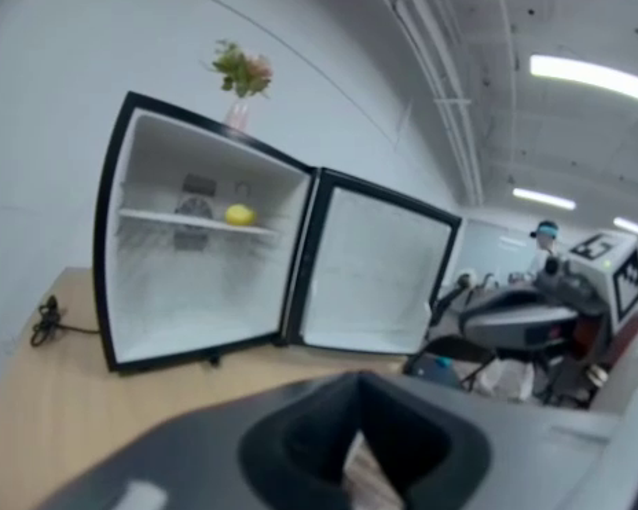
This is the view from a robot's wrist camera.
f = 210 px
nearest pick (the corn @ (x=239, y=215), the spot at (x=486, y=167)):
corn @ (x=239, y=215)
deeper object, the spot at (x=297, y=298) vs the spot at (x=428, y=165):
spot at (x=428, y=165)
farther from lens, the spot at (x=288, y=142) or the spot at (x=212, y=136):
spot at (x=288, y=142)
proximity winner the spot at (x=194, y=344) vs the spot at (x=502, y=102):
spot at (x=194, y=344)
the corn @ (x=239, y=215) to the spot at (x=502, y=102) straight line (millimetres):
3635
